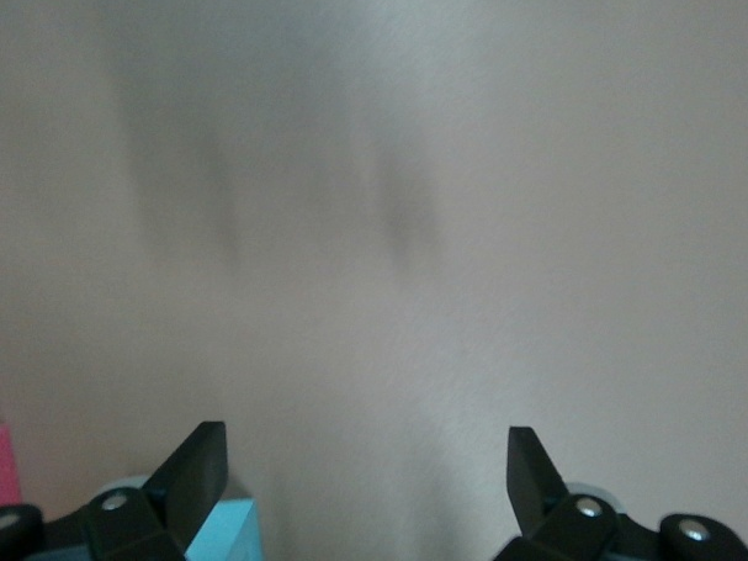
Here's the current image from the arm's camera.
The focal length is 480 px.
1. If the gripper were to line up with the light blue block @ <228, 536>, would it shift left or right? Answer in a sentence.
I'd say left.
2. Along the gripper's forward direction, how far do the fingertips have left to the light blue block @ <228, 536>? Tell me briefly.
Looks like 7.9 centimetres.
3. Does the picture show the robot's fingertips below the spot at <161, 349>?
Yes.
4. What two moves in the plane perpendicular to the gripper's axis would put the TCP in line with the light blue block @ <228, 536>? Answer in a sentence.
You'd move 8.0 centimetres to the left and 8.6 centimetres down.
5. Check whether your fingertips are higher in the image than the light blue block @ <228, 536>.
Yes.
